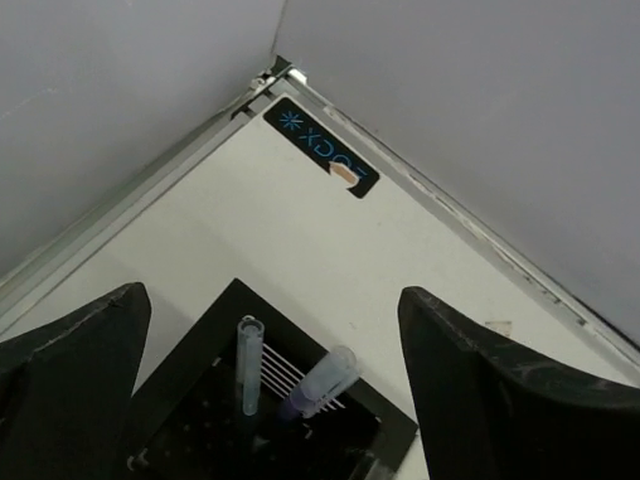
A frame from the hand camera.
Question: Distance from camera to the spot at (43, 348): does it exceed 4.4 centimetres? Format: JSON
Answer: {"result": true}

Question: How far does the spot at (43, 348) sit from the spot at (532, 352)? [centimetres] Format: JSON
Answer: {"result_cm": 9.3}

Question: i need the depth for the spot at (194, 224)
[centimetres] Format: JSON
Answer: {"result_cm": 36.5}

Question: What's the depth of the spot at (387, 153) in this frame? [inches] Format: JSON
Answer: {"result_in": 18.3}

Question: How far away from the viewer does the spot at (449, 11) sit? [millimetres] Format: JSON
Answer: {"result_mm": 345}

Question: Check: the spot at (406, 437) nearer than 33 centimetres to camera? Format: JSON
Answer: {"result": true}

